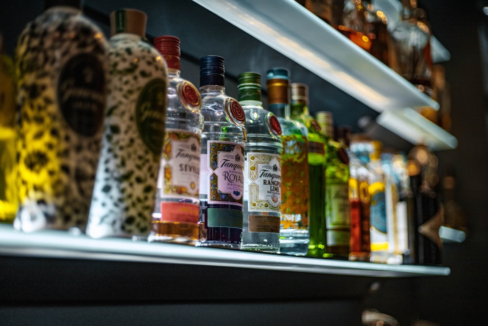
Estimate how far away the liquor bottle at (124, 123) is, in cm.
59.4
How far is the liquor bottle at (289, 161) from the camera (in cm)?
107.2
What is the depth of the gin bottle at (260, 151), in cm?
93.8
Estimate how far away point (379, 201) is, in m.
1.50
